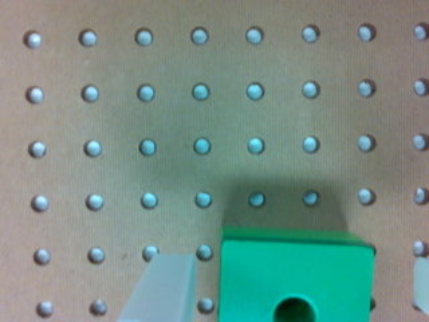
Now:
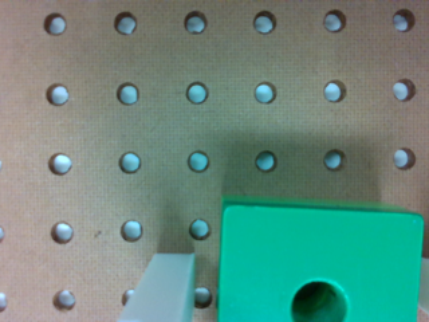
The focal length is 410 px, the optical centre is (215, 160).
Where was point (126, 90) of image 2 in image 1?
[147, 143]
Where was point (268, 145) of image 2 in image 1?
[259, 187]
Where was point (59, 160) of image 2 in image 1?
[94, 198]
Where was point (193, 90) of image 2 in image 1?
[199, 143]
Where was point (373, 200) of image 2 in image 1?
[342, 230]
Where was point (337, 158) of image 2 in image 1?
[313, 196]
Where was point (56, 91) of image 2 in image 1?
[91, 145]
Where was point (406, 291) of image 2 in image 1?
[360, 306]
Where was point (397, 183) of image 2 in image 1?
[361, 216]
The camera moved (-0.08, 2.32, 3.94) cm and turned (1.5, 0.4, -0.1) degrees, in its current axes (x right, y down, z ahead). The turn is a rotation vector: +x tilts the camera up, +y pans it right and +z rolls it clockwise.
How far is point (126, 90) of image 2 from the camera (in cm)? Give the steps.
Match in image 1: (147, 143)
Lens distortion: small
Corrected for the turn = (147, 143) rotated by (-1.5, -0.4, 0.1) degrees = (144, 154)
Disparity in y = 154 - 90 = 64 px
Pixels from centre = 154 - 160 = -6 px
Depth = (focal length * move down - pixels from centre * move ahead) / disparity = (410 * 2.32 - (-6) * 3.94) / 64 = (951.2 - (-23.64)) / 64 = 974.84 / 64 = 15.2 cm
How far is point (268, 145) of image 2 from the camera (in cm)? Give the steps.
Match in image 1: (259, 187)
Lens distortion: small
Corrected for the turn = (259, 187) rotated by (-1.5, -0.4, 0.1) degrees = (256, 198)
Disparity in y = 198 - 145 = 53 px
Pixels from centre = 198 - 160 = 38 px
Depth = (focal length * move down - pixels from centre * move ahead) / disparity = (410 * 2.32 - 38 * 3.94) / 53 = (951.2 - 149.72) / 53 = 801.48 / 53 = 15.1 cm
